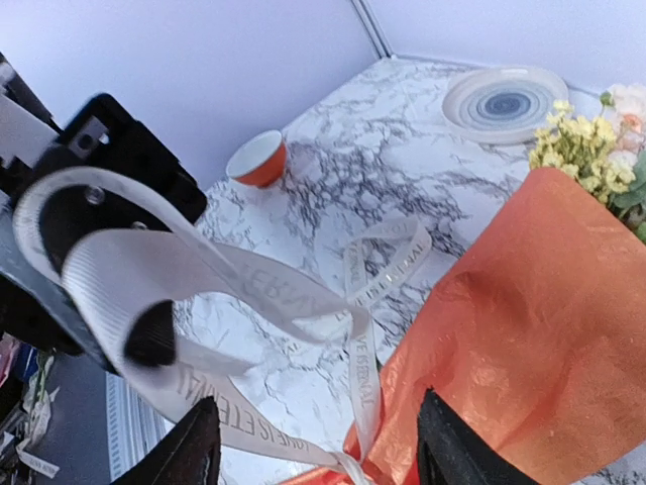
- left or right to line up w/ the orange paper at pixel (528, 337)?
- Right
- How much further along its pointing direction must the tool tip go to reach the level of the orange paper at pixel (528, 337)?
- 8.9 cm
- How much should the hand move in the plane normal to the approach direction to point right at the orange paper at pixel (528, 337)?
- Right: 14.6 cm; down: 6.1 cm
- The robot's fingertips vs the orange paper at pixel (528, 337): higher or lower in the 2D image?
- Lower
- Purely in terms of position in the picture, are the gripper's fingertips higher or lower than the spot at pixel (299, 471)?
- Higher
